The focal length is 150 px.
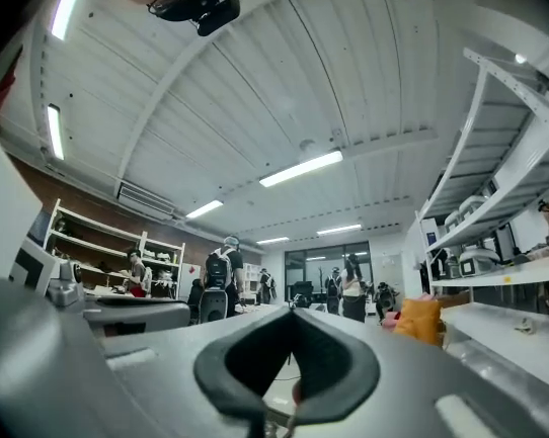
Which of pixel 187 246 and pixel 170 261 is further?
pixel 187 246

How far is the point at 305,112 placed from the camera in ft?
5.209

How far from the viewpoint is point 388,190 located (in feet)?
8.939

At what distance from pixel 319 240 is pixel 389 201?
277.6 cm

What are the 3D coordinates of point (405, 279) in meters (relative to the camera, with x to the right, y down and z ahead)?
(3.741, 1.707, 3.231)

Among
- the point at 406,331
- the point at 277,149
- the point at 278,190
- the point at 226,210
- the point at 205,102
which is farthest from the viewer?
the point at 226,210

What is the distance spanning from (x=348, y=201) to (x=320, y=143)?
6.072ft

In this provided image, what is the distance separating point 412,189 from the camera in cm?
253.1

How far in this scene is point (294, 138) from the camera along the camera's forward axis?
1.943 m

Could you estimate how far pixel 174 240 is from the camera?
13.261 ft

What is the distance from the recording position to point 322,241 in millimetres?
5270

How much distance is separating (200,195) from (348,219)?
3.917 metres

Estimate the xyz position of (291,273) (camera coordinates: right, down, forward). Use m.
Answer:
(0.629, 2.134, 5.677)

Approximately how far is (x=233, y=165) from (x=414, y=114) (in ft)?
8.890

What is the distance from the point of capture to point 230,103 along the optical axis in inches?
60.58

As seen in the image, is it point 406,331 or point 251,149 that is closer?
point 406,331

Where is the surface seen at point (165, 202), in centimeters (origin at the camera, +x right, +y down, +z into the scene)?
(-265.8, -42.8, 338.8)

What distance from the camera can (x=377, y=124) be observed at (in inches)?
60.40

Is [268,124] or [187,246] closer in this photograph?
[268,124]

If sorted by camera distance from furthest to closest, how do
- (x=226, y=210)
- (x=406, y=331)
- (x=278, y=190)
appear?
1. (x=226, y=210)
2. (x=278, y=190)
3. (x=406, y=331)

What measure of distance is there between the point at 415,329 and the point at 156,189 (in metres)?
4.759

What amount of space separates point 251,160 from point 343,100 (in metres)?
1.538

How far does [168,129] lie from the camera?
1.794 meters
